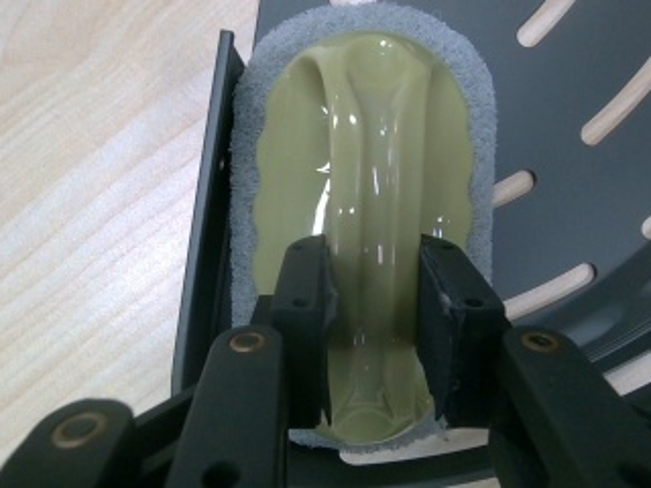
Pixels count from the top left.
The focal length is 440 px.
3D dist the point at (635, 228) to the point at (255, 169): 135 mm
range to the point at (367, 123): 94 mm
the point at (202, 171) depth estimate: 116 mm
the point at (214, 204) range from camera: 108 mm
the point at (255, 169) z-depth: 119 mm
